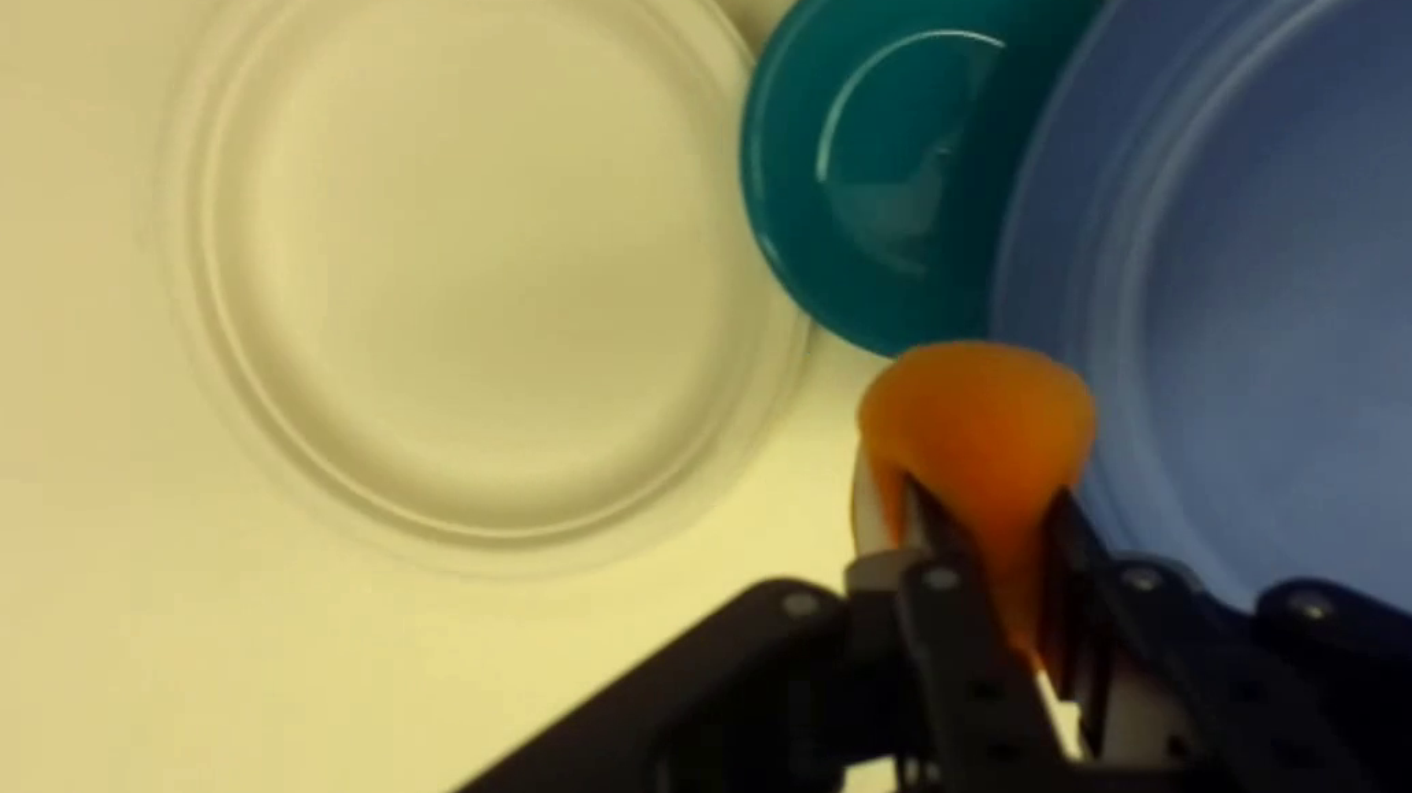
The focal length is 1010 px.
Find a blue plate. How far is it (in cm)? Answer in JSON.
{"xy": [1333, 265], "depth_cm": 22.4}
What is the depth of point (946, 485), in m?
0.15
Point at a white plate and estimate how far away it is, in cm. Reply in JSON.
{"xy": [498, 333], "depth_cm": 27.8}
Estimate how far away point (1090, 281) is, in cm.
21.8
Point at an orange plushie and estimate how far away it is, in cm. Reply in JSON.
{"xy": [980, 425], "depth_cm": 14.8}
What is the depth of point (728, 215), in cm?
26.0
